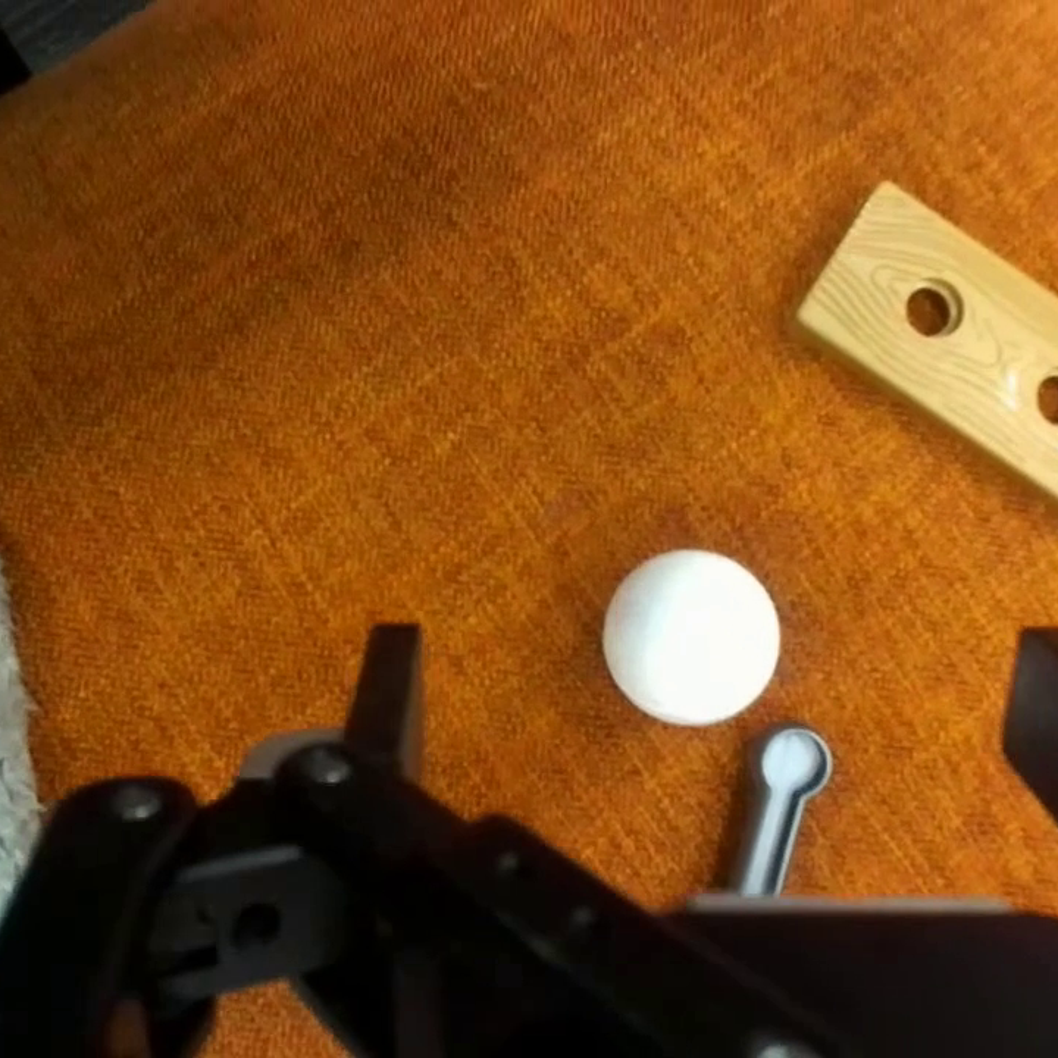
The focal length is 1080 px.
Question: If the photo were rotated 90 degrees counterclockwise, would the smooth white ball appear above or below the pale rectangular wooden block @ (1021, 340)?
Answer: below

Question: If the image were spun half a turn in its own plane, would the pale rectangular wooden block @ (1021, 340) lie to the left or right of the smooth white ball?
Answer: left

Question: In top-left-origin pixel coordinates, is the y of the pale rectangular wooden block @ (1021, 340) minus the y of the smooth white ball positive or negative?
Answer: negative

